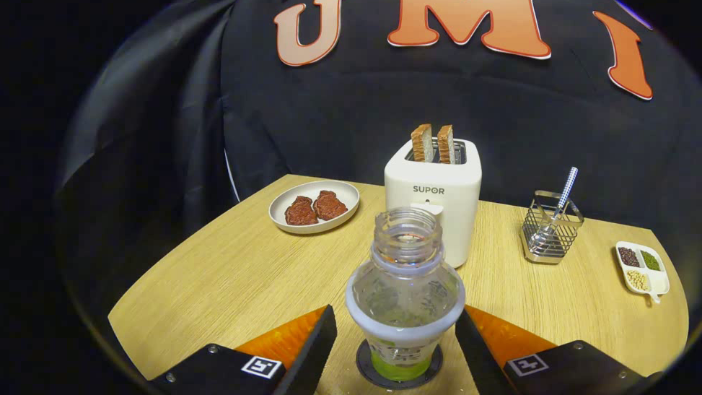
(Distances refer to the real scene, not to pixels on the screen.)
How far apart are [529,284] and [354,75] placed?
0.609m

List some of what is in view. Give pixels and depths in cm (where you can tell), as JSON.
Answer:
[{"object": "clear plastic bottle", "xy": [405, 292]}, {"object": "white toaster", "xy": [437, 194], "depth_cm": 26.1}, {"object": "dark round coaster", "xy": [369, 372], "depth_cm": 17.2}, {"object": "utensil", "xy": [565, 193], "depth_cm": 25.9}]

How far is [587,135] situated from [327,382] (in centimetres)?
63.0

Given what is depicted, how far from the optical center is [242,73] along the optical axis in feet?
2.377

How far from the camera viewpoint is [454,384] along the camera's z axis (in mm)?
144

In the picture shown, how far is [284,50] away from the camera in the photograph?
23.04 inches

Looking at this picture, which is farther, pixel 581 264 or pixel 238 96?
pixel 238 96

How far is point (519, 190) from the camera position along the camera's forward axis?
0.423 meters

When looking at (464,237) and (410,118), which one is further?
(410,118)

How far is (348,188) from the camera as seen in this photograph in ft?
1.827

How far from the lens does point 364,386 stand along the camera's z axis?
6.56 inches

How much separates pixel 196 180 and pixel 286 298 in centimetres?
82.5

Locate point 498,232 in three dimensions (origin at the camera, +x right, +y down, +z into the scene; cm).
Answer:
(25.3, 6.8, 34.7)

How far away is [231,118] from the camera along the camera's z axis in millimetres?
867

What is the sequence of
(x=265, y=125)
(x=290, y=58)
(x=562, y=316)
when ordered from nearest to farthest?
(x=562, y=316) → (x=290, y=58) → (x=265, y=125)

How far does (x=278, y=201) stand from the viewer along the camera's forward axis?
538 millimetres

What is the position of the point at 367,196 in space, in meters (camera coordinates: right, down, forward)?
(0.039, -0.004, 0.565)

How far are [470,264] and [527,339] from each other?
24.8 centimetres
